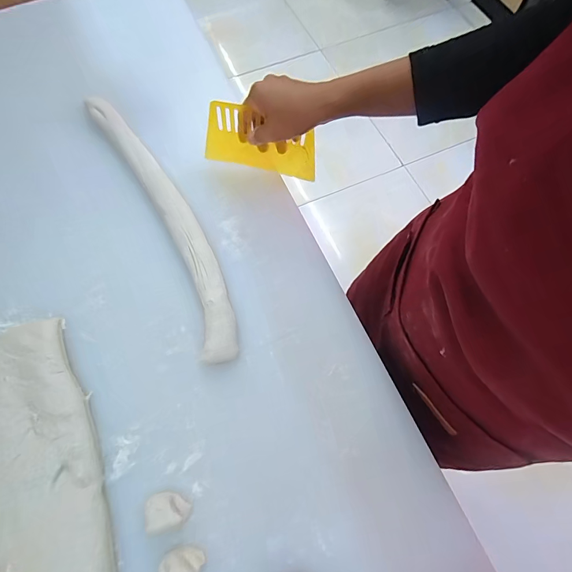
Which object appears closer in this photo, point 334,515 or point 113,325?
point 334,515

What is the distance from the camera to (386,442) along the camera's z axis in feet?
1.26

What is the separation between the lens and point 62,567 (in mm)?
322

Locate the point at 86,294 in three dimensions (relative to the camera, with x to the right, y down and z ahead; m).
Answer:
(-0.247, 0.011, 0.446)

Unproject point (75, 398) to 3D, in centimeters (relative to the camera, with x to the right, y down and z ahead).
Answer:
(-22.7, 12.2, 38.7)

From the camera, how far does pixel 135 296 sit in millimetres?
436

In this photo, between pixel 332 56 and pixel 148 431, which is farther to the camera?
pixel 332 56

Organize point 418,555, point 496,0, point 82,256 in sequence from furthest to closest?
point 496,0
point 82,256
point 418,555

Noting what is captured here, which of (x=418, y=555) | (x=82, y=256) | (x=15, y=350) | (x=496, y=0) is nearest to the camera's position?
(x=418, y=555)

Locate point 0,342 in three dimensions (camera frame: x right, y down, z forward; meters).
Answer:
(-0.320, 0.064, 0.402)

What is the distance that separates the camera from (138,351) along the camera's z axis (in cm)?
42.0

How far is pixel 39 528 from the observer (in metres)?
0.33

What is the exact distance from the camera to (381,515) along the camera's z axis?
1.177ft

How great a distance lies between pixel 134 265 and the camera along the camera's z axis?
449 millimetres

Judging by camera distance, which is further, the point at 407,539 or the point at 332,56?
the point at 332,56

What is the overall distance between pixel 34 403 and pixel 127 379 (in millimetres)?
93

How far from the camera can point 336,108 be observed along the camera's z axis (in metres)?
0.40

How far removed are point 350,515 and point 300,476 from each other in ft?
0.20

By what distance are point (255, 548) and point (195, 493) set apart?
7.8cm

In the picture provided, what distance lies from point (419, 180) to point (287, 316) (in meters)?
1.21

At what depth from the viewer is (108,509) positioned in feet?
1.17

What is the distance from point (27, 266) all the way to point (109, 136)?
0.700 ft

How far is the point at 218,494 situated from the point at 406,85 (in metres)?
0.47
